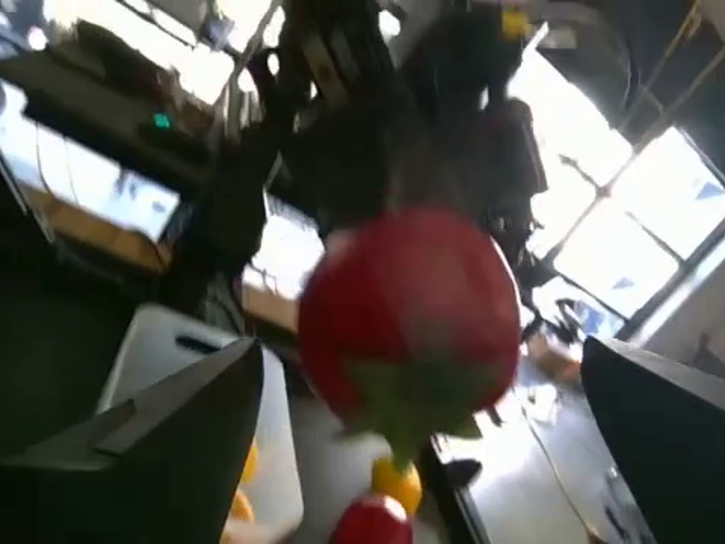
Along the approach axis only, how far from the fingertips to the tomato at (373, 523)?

8.7 in

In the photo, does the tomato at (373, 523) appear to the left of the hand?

Yes

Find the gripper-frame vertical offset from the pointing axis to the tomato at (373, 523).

11.5 in down

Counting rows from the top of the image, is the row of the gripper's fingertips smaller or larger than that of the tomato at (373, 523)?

Smaller

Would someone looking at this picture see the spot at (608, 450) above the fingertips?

No

